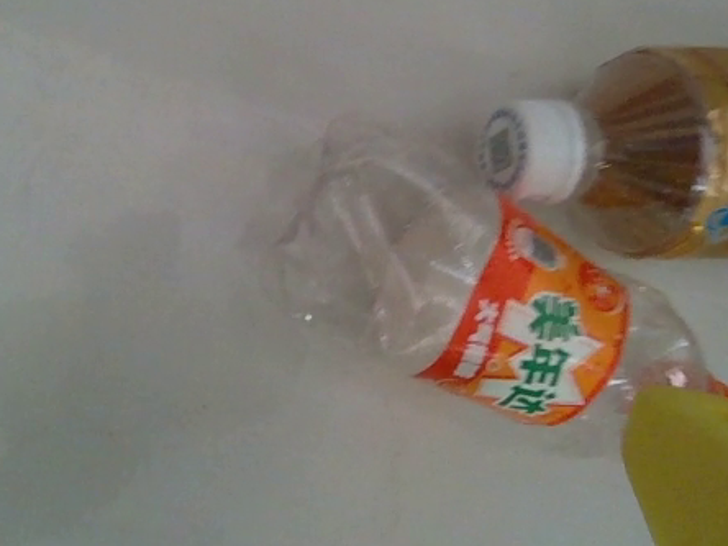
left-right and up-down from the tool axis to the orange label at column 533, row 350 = right by 2.2 inches and down by 1.2 inches
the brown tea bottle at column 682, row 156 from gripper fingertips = 5.4 inches
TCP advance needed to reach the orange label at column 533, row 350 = 2.1 inches
